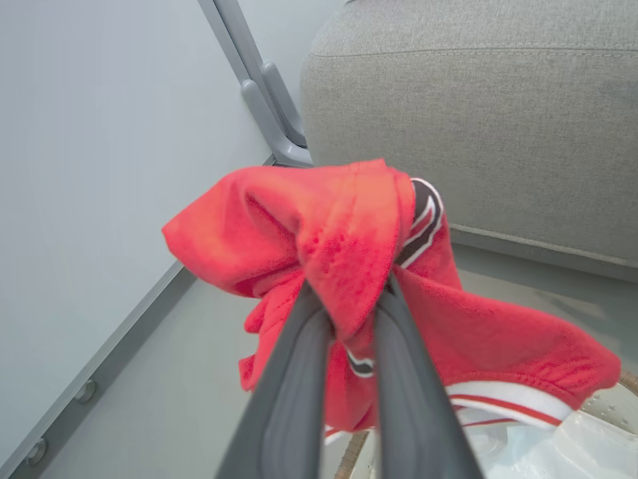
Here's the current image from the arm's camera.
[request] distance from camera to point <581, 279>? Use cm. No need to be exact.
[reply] 43 centimetres.
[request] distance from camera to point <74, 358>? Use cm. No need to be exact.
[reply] 49 centimetres.
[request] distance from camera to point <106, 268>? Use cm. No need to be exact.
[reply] 50 centimetres.
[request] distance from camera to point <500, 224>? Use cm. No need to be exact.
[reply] 37 centimetres.
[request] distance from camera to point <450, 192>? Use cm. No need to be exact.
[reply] 37 centimetres.
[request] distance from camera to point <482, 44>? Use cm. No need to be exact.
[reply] 27 centimetres.
